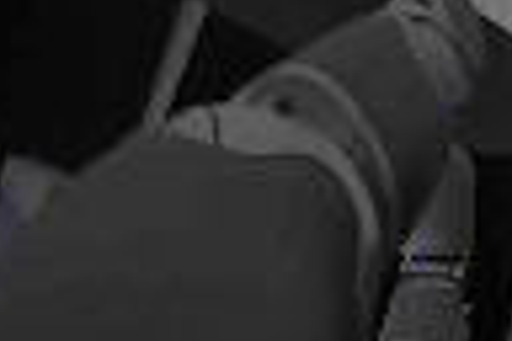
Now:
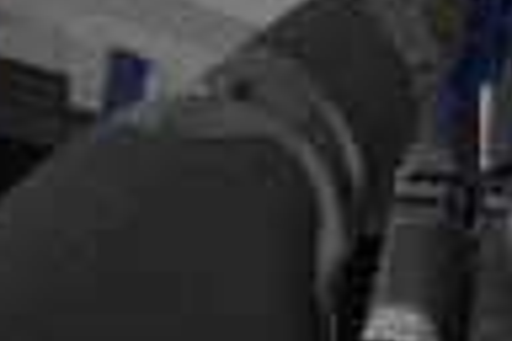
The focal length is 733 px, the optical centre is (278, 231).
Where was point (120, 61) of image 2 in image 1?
out of view
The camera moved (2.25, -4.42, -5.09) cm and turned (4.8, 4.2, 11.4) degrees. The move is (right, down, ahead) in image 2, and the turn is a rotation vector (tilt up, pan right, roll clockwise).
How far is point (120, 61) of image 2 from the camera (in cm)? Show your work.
Match in image 1: out of view, so can't triangulate
Depth ~ 26.8 cm
